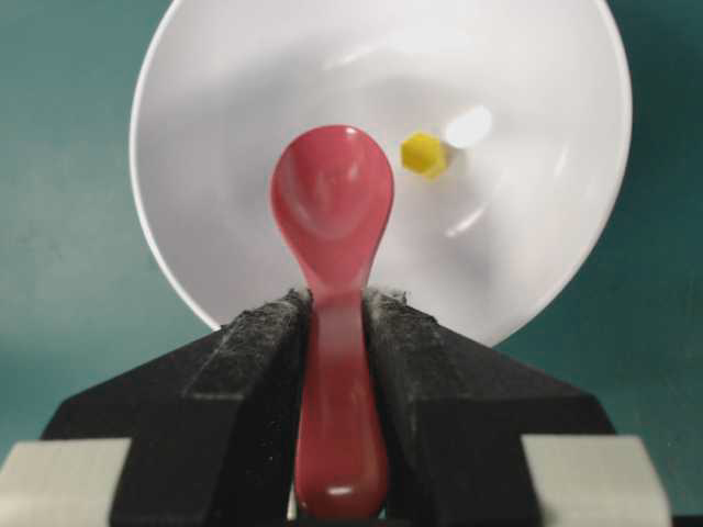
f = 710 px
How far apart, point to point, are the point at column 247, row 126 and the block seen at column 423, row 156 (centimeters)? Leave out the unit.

6.4

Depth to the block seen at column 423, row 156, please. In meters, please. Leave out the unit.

0.244

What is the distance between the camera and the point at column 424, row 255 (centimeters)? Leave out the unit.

24.6

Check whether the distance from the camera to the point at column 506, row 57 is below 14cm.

nope

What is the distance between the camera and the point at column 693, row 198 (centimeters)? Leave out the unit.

24.4

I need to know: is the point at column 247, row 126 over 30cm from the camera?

nope

